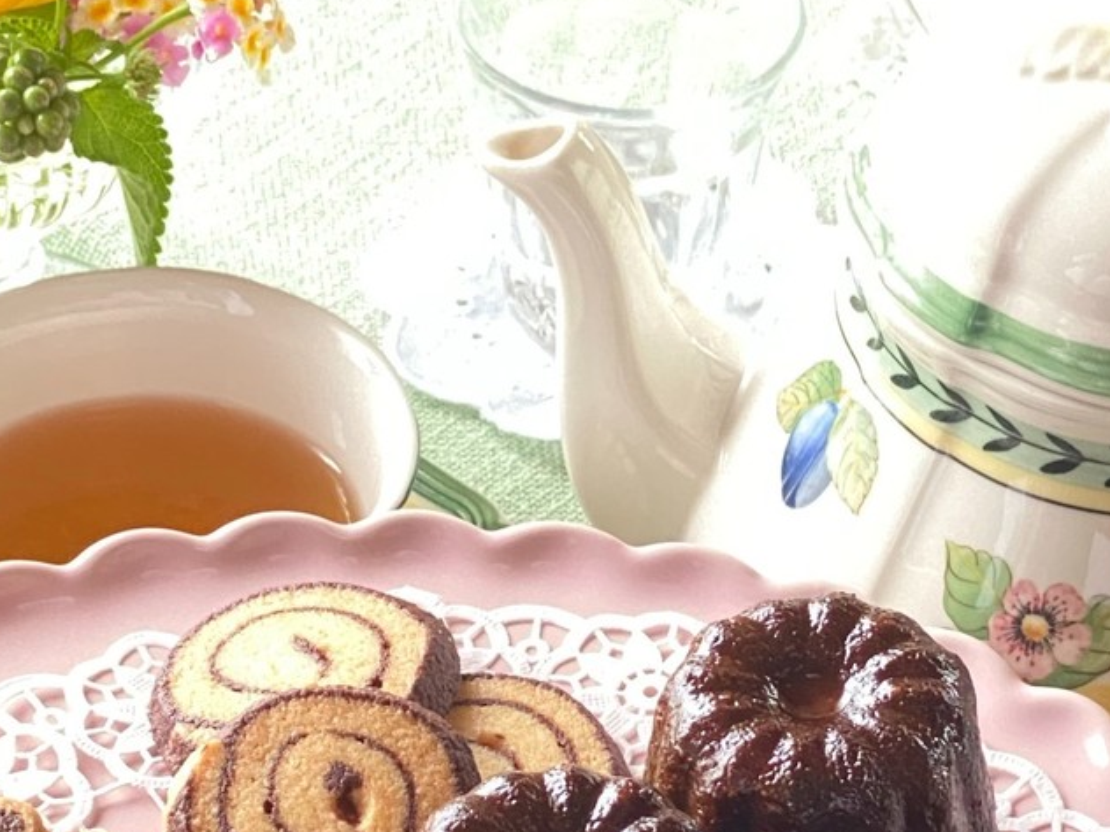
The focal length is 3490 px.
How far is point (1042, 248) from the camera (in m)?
0.54
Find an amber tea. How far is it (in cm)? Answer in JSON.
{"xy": [122, 478], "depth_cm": 63.8}
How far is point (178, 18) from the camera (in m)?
0.61
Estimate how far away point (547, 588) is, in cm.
61.0
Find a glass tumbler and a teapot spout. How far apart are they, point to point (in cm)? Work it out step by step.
Glass tumbler: at (629, 71), depth ≈ 70.1 cm
Teapot spout: at (620, 337), depth ≈ 60.9 cm
Difference in the image plane ≈ 6.7 cm
Depth difference = 70.1 - 60.9 = 9.2 cm
Straight-line distance = √(difference in the image plane² + depth difference²) = √(6.7² + 9.2²) = 11.4 cm
